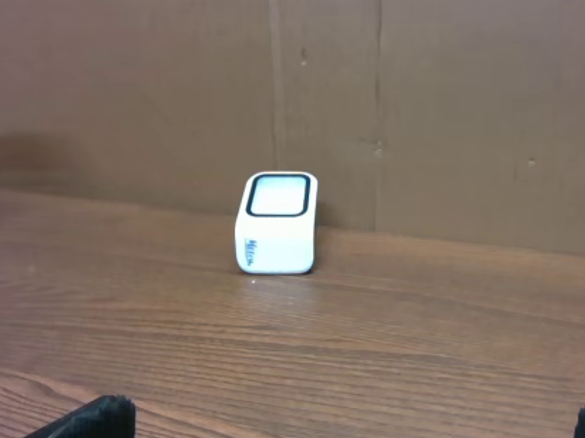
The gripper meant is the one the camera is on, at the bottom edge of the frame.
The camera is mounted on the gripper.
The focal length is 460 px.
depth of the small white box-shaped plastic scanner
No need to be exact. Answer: Around 52 cm.
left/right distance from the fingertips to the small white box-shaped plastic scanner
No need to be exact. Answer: Should be 9 cm left.
